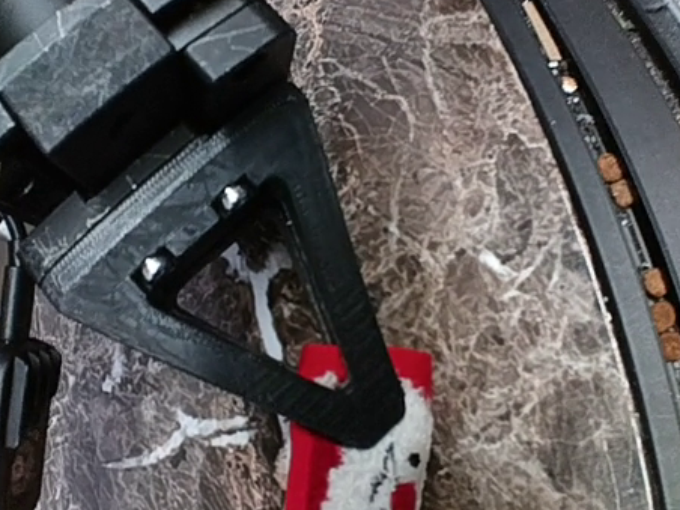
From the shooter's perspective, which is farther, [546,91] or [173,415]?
[173,415]

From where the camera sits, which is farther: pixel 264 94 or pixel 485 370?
pixel 485 370

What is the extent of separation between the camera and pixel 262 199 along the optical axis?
0.359 ft

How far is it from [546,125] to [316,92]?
0.083 m

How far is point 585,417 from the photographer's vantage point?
11.4cm

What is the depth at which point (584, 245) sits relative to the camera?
12.7 centimetres

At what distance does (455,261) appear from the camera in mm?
141

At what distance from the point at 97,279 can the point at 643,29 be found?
172mm

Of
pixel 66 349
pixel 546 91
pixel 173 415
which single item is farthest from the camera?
pixel 66 349

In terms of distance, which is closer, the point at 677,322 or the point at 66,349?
the point at 677,322

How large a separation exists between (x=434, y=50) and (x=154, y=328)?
13.0 cm

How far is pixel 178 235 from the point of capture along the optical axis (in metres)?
0.096

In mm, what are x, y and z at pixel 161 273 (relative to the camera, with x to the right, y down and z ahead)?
(-35, 3, 97)

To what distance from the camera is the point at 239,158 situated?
9.9 cm

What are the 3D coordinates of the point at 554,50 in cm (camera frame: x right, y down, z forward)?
(7.0, -6.8, 15.1)

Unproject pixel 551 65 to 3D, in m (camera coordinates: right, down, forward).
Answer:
(0.067, -0.061, 0.149)

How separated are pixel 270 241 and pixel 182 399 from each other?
0.202ft

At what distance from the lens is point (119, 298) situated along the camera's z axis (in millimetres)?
93

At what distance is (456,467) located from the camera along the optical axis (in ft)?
0.405

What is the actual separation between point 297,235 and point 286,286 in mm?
54

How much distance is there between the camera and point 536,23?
0.158m

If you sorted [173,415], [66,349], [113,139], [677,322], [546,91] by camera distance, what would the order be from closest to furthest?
[113,139], [677,322], [546,91], [173,415], [66,349]

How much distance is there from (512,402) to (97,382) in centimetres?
15.5
